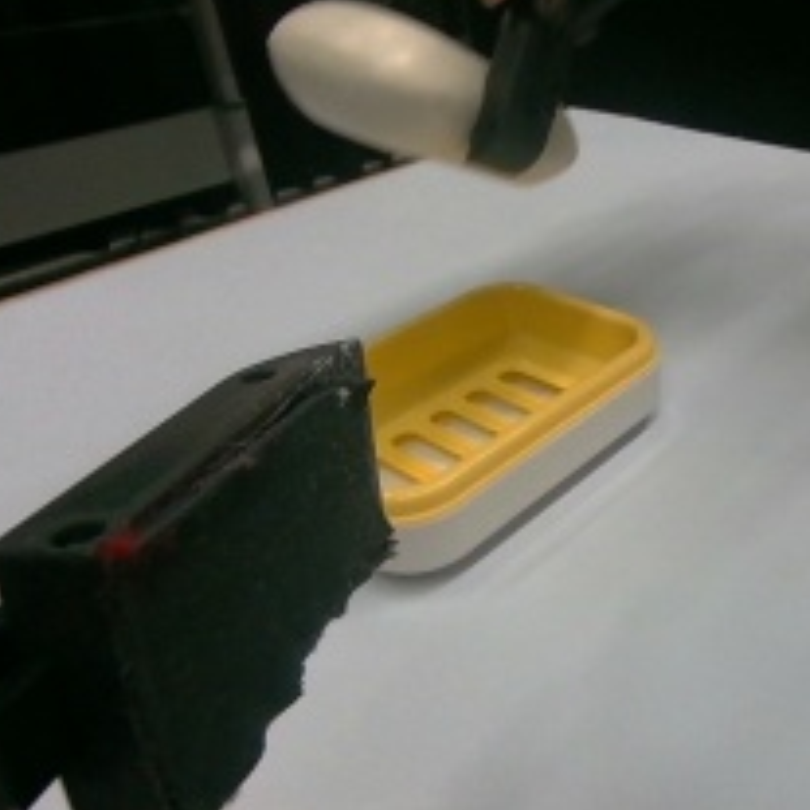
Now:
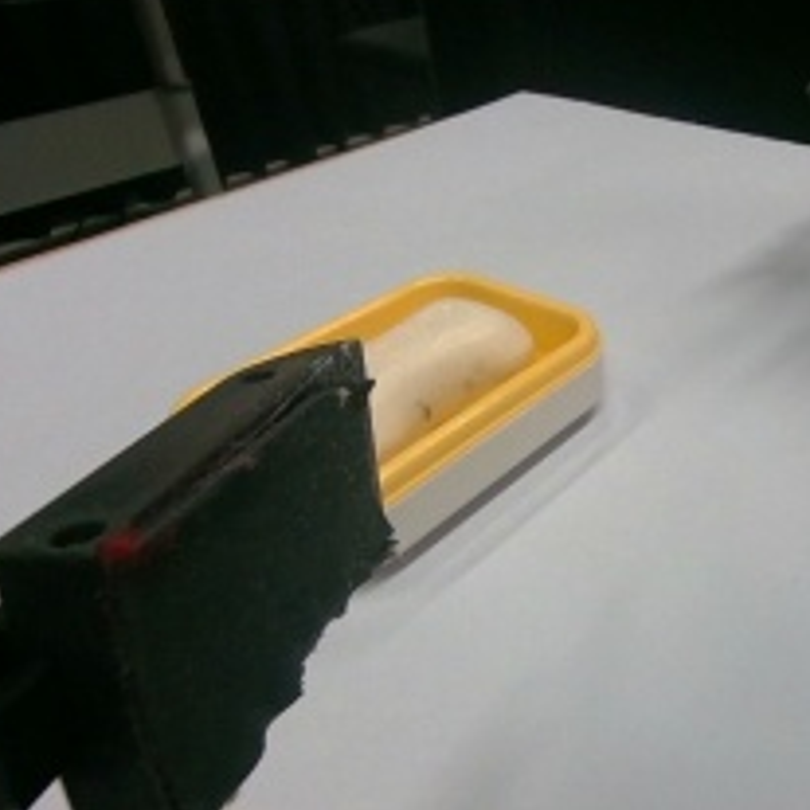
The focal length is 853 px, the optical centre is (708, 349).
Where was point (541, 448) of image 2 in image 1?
[598, 455]
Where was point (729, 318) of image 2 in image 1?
[780, 330]
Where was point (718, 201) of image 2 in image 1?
[765, 215]
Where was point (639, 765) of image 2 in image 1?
[702, 767]
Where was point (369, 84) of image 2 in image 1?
hidden
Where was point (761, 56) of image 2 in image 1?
[805, 73]
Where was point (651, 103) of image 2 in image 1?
[694, 119]
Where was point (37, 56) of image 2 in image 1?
[101, 76]
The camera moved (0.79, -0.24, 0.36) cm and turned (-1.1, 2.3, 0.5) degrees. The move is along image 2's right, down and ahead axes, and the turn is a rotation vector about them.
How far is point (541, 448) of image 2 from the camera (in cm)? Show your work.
In image 1: (598, 455)
Lens distortion: small
With the camera's turn undone = (598, 455) rotated by (1.1, -2.3, -0.5) degrees = (564, 440)
Shift in x = 564 - 541 = 23 px
Pixels from centre = 564 - 708 = -144 px
Depth = (focal length * move right - pixels from centre * move ahead) / shift = (853 * 0.79 - (-144) * 0.36) / 23 = (673.87 - (-51.84)) / 23 = 725.71 / 23 = 31.6 cm
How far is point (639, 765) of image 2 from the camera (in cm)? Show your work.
In image 1: (702, 767)
Lens distortion: small
With the camera's turn undone = (702, 767) rotated by (1.1, -2.3, -0.5) degrees = (671, 747)
Shift in x = 671 - 639 = 32 px
Pixels from centre = 671 - 708 = -37 px
Depth = (focal length * move right - pixels from centre * move ahead) / shift = (853 * 0.79 - (-37) * 0.36) / 32 = (673.87 - (-13.32)) / 32 = 687.19 / 32 = 21.5 cm
